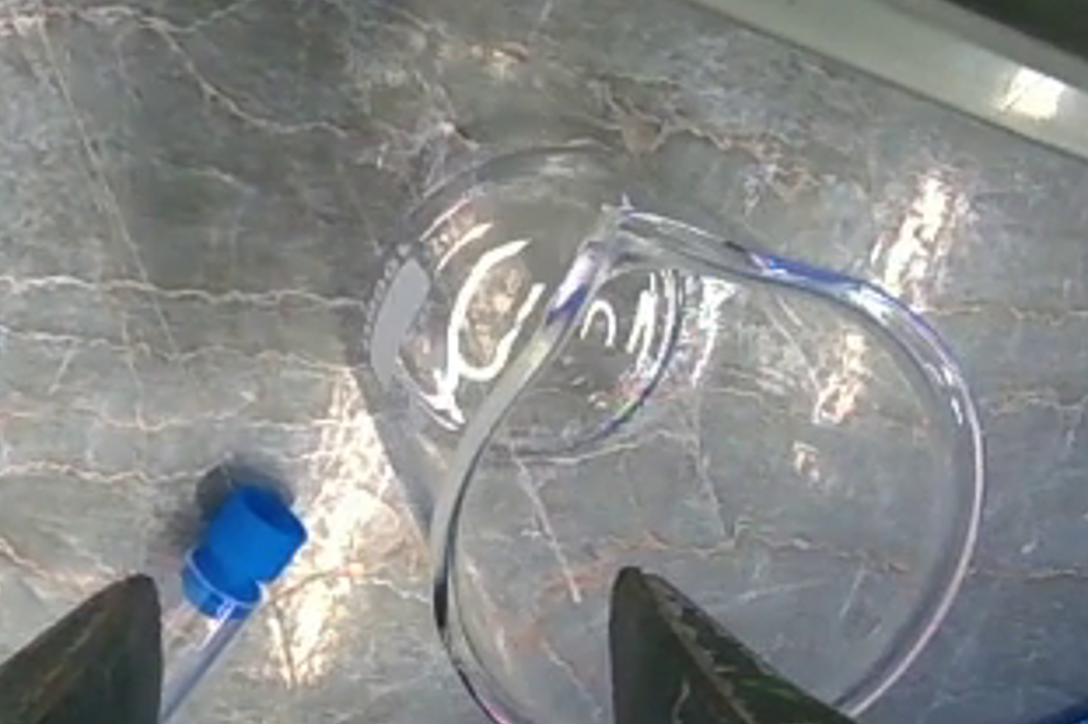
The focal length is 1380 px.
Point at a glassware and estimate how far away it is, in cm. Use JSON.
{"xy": [606, 386], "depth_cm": 20.3}
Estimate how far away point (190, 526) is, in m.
0.201
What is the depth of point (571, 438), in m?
0.206
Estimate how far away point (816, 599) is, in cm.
22.6
